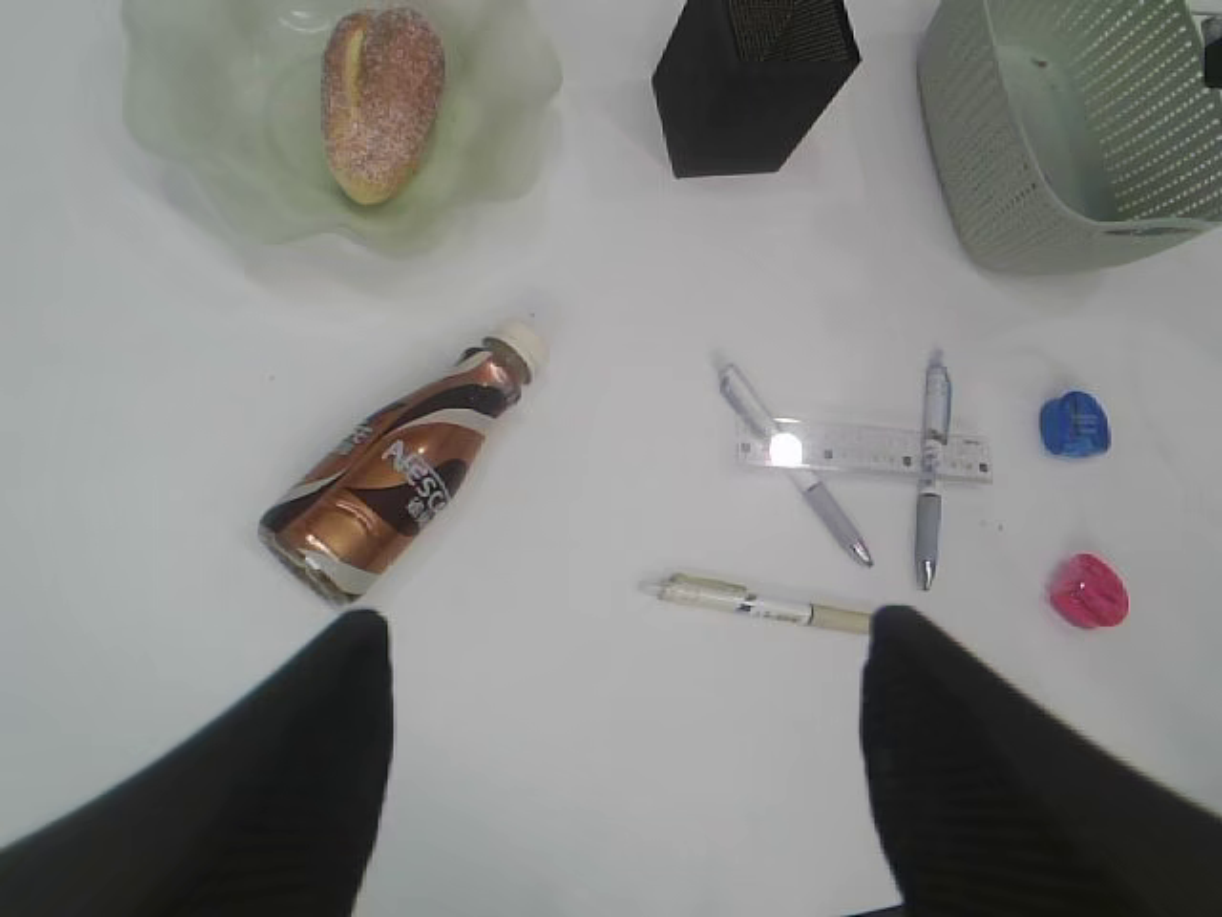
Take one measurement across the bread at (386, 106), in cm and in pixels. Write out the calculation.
Real size ≈ 5.7 cm
Edges: (323, 106), (438, 106)
Size in pixels = 438 - 323 = 115 px
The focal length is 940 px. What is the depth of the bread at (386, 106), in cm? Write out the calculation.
Depth = focal length · real size / size in pixels = 940 · 5.7 / 115 = 46.6 cm
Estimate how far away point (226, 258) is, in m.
0.496
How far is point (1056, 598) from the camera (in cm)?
55.2
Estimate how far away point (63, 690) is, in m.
0.422
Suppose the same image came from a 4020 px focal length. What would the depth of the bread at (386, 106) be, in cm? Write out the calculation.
Depth = focal length · real size / size in pixels = 4020 · 5.7 / 115 = 199.3 cm
